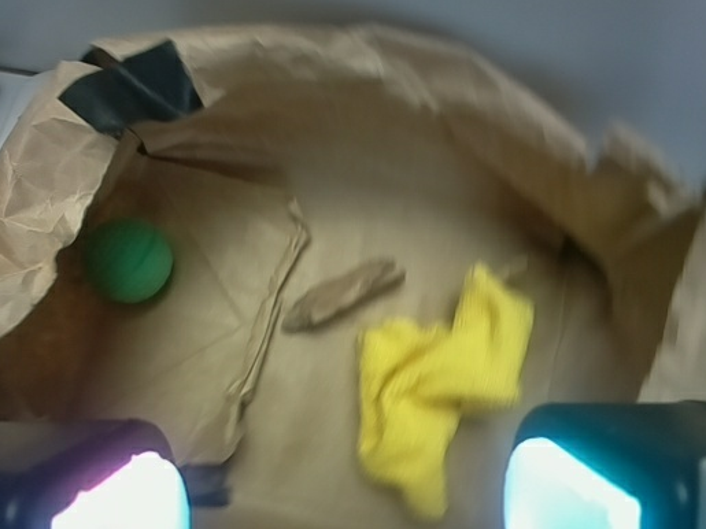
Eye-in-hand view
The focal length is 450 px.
- For my depth test, please say which of the point at (453, 262) and the point at (671, 350) is the farther object.
- Between the point at (453, 262) and the point at (671, 350), the more distant from the lens is the point at (453, 262).
- Checking: how far is the point at (407, 285) from the point at (464, 85)?
- As the crow flies, the point at (407, 285) to the point at (464, 85) is 4.2 inches.
- Figure out whether the point at (464, 85) or the point at (400, 158) is nearer the camera.
- Between the point at (400, 158) and the point at (464, 85), the one closer to the camera is the point at (464, 85).
- Which is closer to the camera if you compare the point at (407, 285) and the point at (701, 299)?
- Comparing the point at (407, 285) with the point at (701, 299), the nearer to the camera is the point at (701, 299).
- Between the point at (701, 299) and the point at (453, 262), what's the distance?
- distance from the point at (701, 299) to the point at (453, 262) is roughly 4.7 inches
- The point at (477, 184) and the point at (400, 158): distance?
- The 3D distance between the point at (477, 184) and the point at (400, 158) comes to 1.7 inches.
- In this image, is the point at (477, 184) over 7 inches away from the camera?
- Yes
